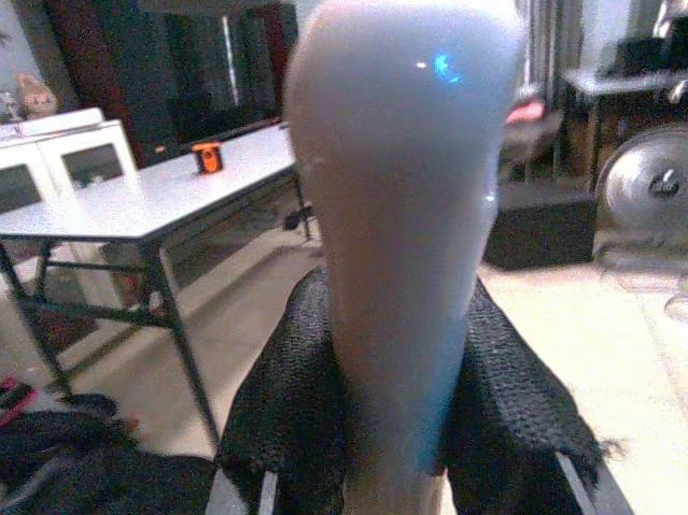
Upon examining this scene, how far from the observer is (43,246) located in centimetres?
116.6

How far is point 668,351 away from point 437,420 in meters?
1.46

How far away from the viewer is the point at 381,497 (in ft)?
0.23

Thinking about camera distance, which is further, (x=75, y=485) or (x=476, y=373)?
(x=75, y=485)

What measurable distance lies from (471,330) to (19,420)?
1.13 m

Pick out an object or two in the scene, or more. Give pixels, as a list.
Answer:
- straight white broom handle (404, 192)

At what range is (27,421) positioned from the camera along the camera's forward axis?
910 millimetres

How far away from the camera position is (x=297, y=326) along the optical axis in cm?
6.9

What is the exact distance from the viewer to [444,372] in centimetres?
6.2

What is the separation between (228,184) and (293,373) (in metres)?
1.04

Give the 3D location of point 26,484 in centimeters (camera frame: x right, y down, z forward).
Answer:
(-60.5, 43.3, 84.4)

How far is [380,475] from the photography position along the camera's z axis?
0.225 feet

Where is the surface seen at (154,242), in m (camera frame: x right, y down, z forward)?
(-0.347, -0.027, 0.807)

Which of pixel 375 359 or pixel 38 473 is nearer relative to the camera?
pixel 375 359

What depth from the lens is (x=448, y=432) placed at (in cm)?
7.1

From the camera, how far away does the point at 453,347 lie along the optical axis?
0.200 feet

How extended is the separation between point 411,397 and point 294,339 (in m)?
0.02
